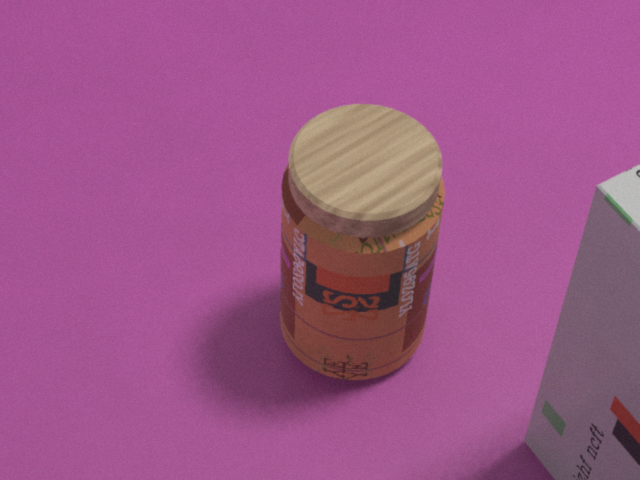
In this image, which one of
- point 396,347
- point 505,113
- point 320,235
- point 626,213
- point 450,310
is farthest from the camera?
point 505,113

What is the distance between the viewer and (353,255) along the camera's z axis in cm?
58.2

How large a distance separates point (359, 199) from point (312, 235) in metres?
0.027

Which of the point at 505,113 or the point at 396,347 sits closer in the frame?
the point at 396,347

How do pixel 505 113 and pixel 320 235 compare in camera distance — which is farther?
pixel 505 113

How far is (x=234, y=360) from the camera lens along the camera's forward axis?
66.9cm

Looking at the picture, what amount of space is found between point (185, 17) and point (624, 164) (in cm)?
25.8

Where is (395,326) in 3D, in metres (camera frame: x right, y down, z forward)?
(0.033, 0.038, 0.630)

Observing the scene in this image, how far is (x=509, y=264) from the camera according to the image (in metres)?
0.708

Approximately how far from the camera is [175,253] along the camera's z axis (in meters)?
0.706

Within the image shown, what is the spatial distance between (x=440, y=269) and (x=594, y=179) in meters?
0.103

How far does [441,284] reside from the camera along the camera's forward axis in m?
0.699

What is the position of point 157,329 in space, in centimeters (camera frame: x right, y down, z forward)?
(-7.7, 4.3, 67.8)

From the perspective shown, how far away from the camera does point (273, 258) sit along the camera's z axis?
706 millimetres

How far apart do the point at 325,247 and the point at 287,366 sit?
0.102 meters

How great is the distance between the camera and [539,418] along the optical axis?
24.50 inches

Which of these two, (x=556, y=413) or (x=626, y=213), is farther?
(x=556, y=413)

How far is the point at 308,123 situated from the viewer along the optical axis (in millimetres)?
597

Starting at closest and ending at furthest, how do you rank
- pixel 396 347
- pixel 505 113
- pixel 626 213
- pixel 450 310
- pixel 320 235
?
pixel 626 213, pixel 320 235, pixel 396 347, pixel 450 310, pixel 505 113

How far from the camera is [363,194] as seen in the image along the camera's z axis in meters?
0.574

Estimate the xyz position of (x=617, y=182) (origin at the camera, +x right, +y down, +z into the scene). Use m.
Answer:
(0.105, -0.020, 0.504)

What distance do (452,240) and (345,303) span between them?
0.123 m

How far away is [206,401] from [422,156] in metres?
0.159
